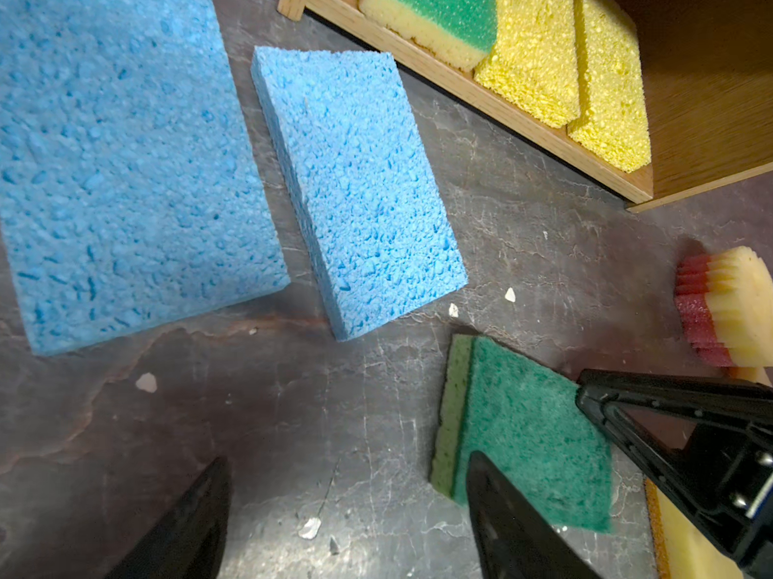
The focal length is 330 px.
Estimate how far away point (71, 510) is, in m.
0.099
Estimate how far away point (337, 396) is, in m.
0.143
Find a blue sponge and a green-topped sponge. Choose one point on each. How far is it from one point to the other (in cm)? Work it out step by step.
Blue sponge: at (387, 264), depth ~ 15.2 cm
Green-topped sponge: at (449, 21), depth ~ 16.4 cm
Gap in the image plane ~ 11.7 cm
Depth gap = 16.4 - 15.2 = 1.2 cm
Total distance = sqrt(gap in the image plane**2 + depth gap**2) = sqrt(11.7**2 + 1.2**2) = 11.8 cm
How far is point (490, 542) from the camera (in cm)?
8.2
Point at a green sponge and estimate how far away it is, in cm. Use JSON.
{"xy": [511, 414], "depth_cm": 16.4}
